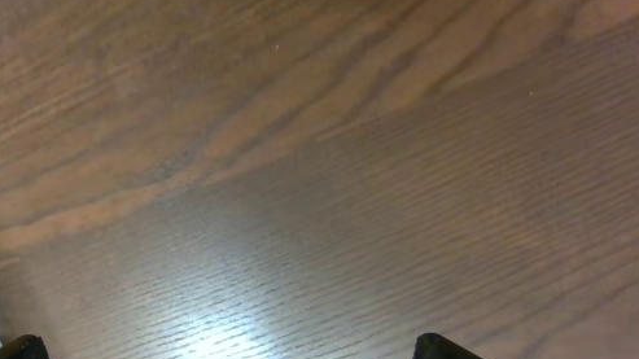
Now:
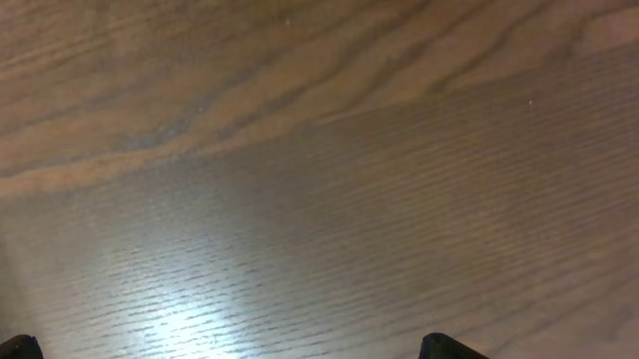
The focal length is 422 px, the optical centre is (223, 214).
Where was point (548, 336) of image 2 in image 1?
[587, 327]
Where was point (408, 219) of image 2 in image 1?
[422, 223]
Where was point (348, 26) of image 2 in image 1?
[336, 43]
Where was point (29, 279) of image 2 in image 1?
[58, 320]
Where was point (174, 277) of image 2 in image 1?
[197, 304]
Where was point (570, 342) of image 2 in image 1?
[612, 332]
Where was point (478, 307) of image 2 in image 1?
[507, 304]
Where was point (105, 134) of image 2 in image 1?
[116, 173]
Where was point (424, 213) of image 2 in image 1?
[437, 215]
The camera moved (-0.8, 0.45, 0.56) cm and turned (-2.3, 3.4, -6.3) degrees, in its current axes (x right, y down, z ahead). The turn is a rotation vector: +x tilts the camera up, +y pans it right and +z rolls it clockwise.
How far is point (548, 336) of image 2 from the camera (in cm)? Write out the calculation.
In image 1: (587, 327)
Lens distortion: small
With the camera's turn undone = (587, 327) rotated by (2.3, -3.4, 6.3) degrees = (529, 340)
Parallax in x = 529 − 548 = -19 px
Pixels from centre = 529 − 223 = 306 px
Depth = (focal length × move right − pixels from centre × move ahead) / parallax = (422 × (-0.8) − 306 × 0.56) / (-19) = (-337.6 − 171.36) / (-19) = -508.96 / (-19) = 26.8 cm
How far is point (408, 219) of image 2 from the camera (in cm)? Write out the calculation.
In image 1: (422, 223)
Lens distortion: small
With the camera's turn undone = (422, 223) rotated by (2.3, -3.4, 6.3) degrees = (391, 226)
Parallax in x = 391 − 408 = -17 px
Pixels from centre = 391 − 223 = 168 px
Depth = (focal length × move right − pixels from centre × move ahead) / parallax = (422 × (-0.8) − 168 × 0.56) / (-17) = (-337.6 − 94.08) / (-17) = -431.68 / (-17) = 25.4 cm
